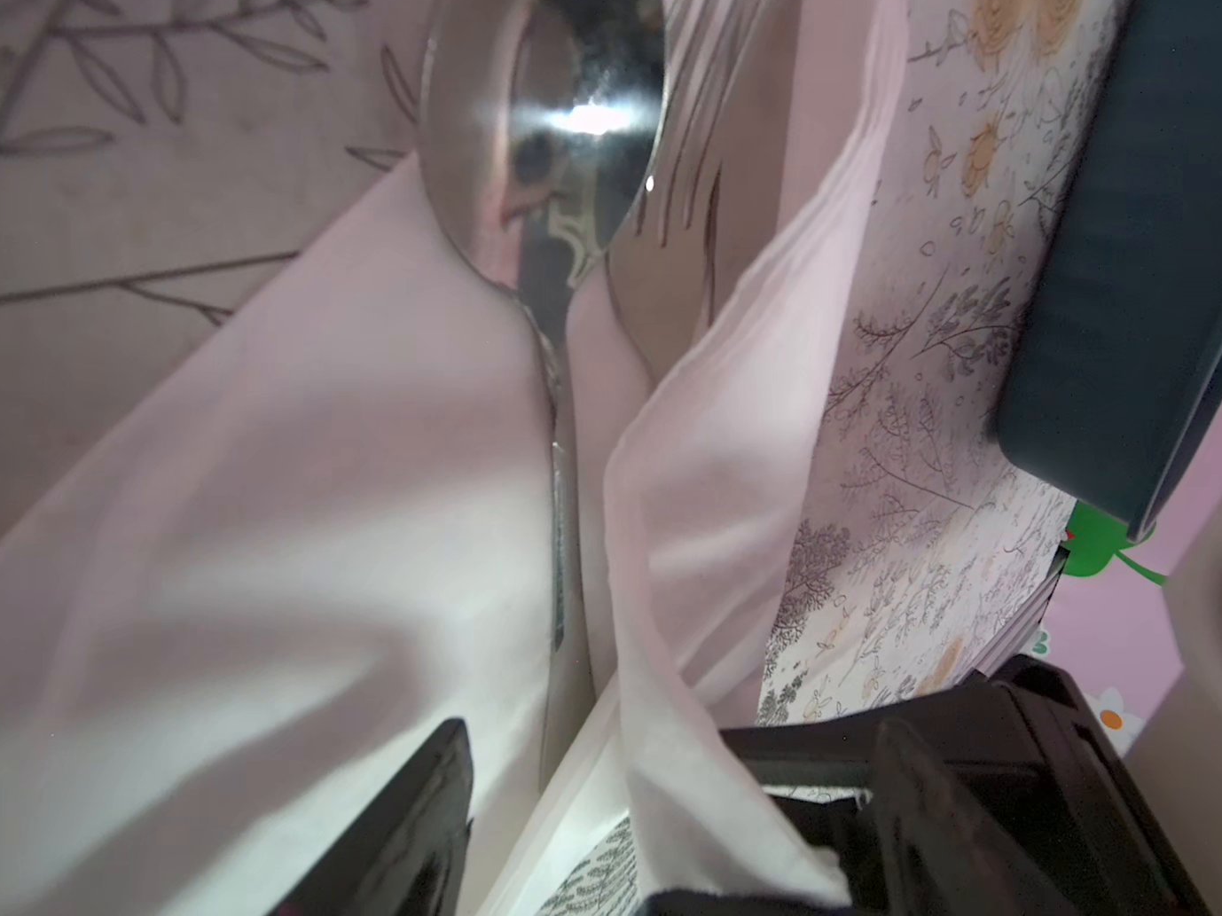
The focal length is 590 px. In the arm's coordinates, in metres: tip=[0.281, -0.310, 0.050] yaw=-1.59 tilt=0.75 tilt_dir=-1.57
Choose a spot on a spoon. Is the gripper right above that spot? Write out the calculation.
Spoon: at (544, 60)
Where the gripper would land: (540, 619)
Gap right in the picture ~ 0.007 m
Gap up in the picture ~ 0.092 m
Picture right, in the arm's axes = (cos(yaw), sin(yaw)) = (cos(-1.59), sin(-1.59)) = (-0.019, -1.000)
Picture up, in the arm's axes = (-sin(yaw), cos(yaw)) = (1.000, -0.019)
Move = gap right * picture right + gap up * picture up = 0.007 * (-0.019, -1.000) + 0.092 * (1.000, -0.019) = (0.092, -0.009) m
New position = tip + move = (0.281, -0.310) + (0.092, -0.009) = (0.373, -0.319) m
Length of the move = sqrt(0.092**2 + (-0.009)**2) = 0.092 m
Lined up (within 0.02 m)? 0.092 >= 0.02, so no
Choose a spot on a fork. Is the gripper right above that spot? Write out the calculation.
Fork: at (661, 248)
Where the gripper would land: (540, 619)
Gap right in the picture ~ 0.030 m
Gap up in the picture ~ 0.065 m
Picture right, in the arm's axes = (cos(yaw), sin(yaw)) = (cos(-1.59), sin(-1.59)) = (-0.019, -1.000)
Picture up, in the arm's axes = (-sin(yaw), cos(yaw)) = (1.000, -0.019)
Move = gap right * picture right + gap up * picture up = 0.030 * (-0.019, -1.000) + 0.065 * (1.000, -0.019) = (0.064, -0.031) m
New position = tip + move = (0.281, -0.310) + (0.064, -0.031) = (0.345, -0.341) m
Length of the move = sqrt(0.064**2 + (-0.031)**2) = 0.071 m
Lined up (within 0.02 m)? 0.071 >= 0.02, so no
